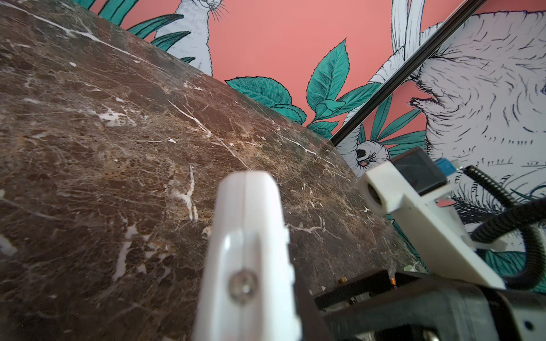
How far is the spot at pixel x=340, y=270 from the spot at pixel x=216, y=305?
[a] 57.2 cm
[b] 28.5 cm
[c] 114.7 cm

b

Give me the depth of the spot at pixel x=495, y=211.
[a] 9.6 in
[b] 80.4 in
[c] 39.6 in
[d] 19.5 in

d

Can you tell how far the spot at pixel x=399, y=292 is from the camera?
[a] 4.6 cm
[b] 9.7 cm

b

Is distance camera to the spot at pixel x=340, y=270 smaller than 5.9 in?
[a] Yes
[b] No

b

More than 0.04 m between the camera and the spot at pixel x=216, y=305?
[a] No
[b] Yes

b

